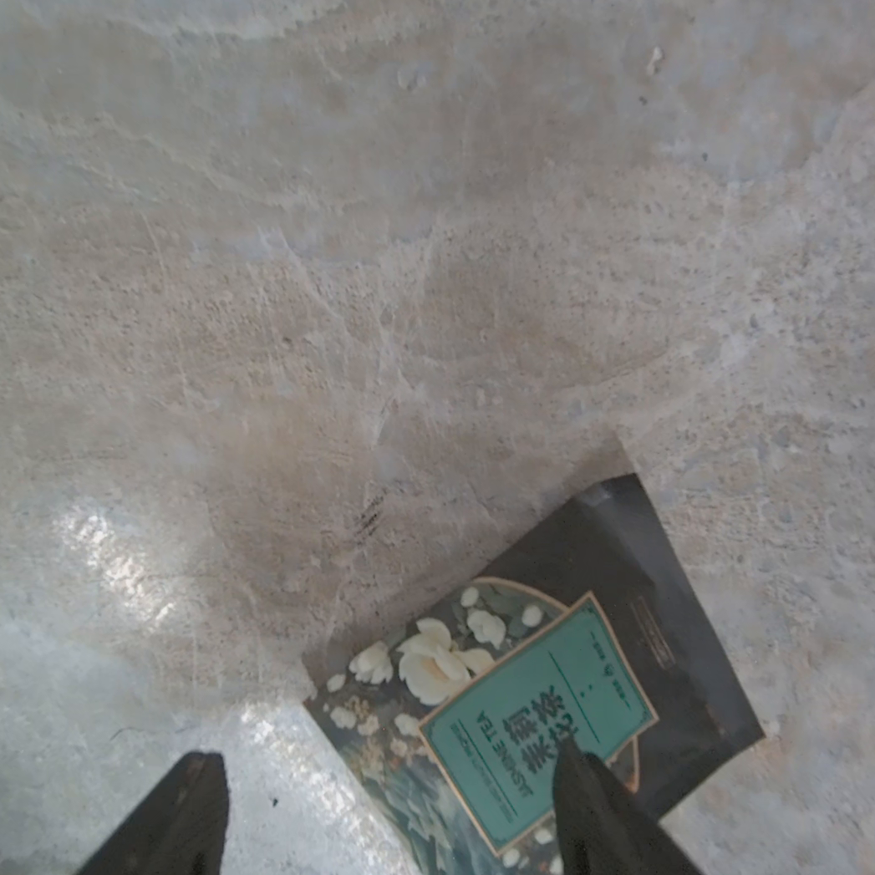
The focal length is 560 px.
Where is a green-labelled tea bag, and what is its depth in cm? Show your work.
Position in the image: (534, 692)
Edge pixels: (388, 819), (699, 606)
Apparent size = √((699 − 388)² + (819 − 606)²) = 377 px
Actual size ≈ 8.8 cm
Depth = focal length × actual size ÷ apparent size = 560 × 8.8 ÷ 377 = 13.1 cm
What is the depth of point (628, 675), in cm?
13.5
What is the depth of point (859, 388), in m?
0.138
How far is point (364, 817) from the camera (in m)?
0.130
